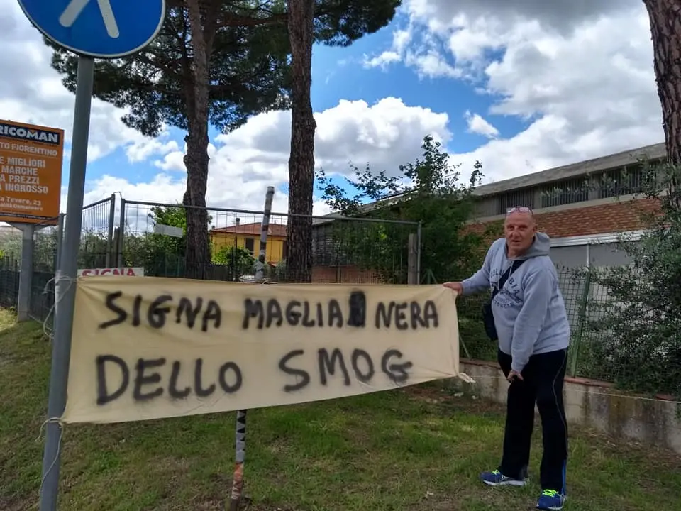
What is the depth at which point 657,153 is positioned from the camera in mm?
12453

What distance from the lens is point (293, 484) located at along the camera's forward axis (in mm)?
3596

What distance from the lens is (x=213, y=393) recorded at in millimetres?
2986

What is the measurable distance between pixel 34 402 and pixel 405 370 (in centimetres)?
425

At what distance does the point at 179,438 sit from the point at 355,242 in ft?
11.6

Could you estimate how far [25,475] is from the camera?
13.4 ft

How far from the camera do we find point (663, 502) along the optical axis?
3547 mm

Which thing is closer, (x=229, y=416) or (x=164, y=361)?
(x=164, y=361)

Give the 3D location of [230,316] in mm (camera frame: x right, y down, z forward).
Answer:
(-633, 350, 3086)

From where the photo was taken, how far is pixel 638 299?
4.49 metres

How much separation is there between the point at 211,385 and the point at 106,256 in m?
3.25

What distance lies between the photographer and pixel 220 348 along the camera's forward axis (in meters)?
3.04

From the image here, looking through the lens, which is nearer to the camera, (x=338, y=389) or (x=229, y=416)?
(x=338, y=389)

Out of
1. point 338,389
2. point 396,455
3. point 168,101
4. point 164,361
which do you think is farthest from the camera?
point 168,101

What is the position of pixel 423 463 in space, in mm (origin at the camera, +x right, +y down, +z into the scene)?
(624, 1559, 4000)

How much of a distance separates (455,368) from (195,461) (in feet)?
6.66

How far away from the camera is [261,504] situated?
330 centimetres

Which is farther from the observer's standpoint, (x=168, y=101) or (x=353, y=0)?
(x=168, y=101)

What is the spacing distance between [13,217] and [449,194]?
9618mm

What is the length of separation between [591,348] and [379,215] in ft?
12.1

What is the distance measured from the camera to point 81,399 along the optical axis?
8.50 ft

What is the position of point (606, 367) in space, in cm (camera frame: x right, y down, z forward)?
(246, 103, 494)

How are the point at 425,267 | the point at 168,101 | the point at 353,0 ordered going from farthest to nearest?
1. the point at 168,101
2. the point at 353,0
3. the point at 425,267
